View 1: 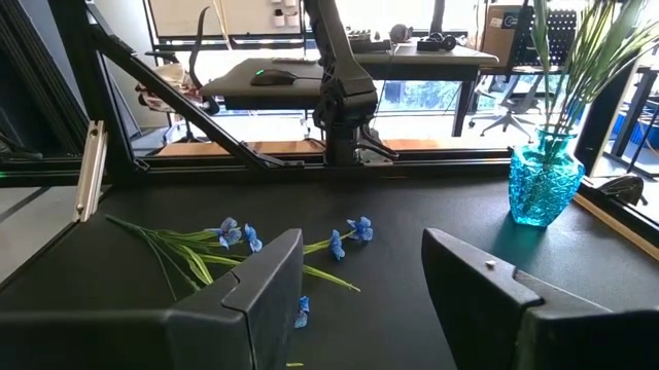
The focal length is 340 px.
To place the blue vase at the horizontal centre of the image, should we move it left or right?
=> left
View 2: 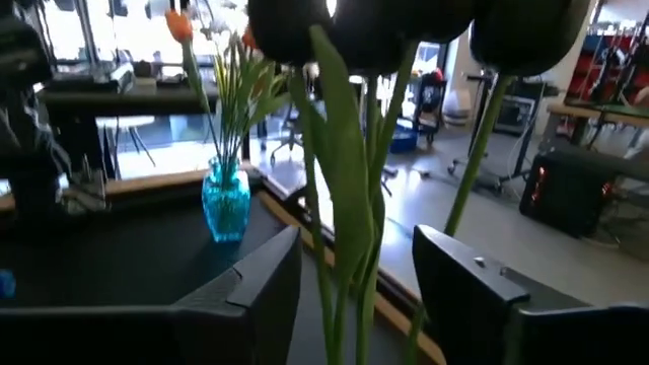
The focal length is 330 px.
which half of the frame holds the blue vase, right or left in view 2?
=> left
